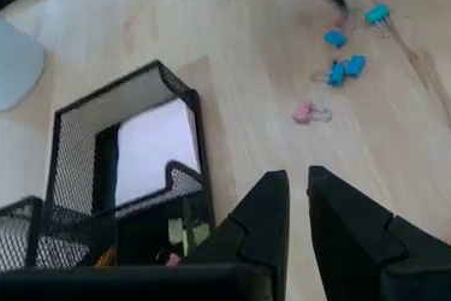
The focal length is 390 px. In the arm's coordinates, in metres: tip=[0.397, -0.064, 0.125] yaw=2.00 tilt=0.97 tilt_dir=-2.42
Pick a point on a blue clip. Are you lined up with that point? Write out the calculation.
Blue clip: at (333, 36)
Going straight down, the gripper lands at: (372, 264)
Gap right in the image ~ -0.003 m
Gap up in the image ~ 0.157 m
Image right, in the arm's axes = (cos(yaw), sin(yaw)) = (cos(2.00), sin(2.00)) = (-0.416, 0.909)
Image up, in the arm's axes = (-sin(yaw), cos(yaw)) = (-0.909, -0.416)
Move = gap right * image right + gap up * image up = -0.003 * (-0.416, 0.909) + 0.157 * (-0.909, -0.416) = (-0.141, -0.068) m
New position = tip + move = (0.397, -0.064) + (-0.141, -0.068) = (0.256, -0.132) m
Distance to move = sqrt((-0.141)**2 + (-0.068)**2) = 0.157 m
Lined up (within 0.02 m)? 0.157 >= 0.02, so no
